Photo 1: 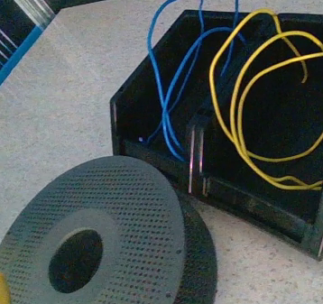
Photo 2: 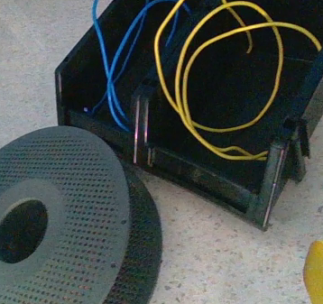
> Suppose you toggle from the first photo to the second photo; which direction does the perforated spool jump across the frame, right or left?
left
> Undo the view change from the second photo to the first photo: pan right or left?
right
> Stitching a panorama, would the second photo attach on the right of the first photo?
yes
